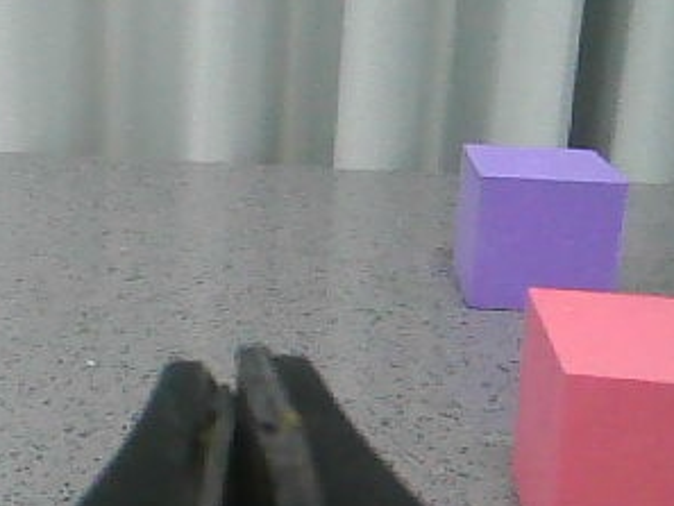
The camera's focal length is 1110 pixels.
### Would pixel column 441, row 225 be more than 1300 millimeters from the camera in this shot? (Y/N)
N

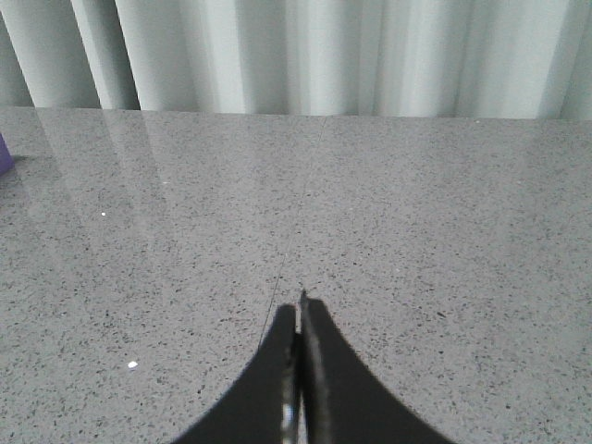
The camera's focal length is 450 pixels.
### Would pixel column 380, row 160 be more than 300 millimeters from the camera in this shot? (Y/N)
Y

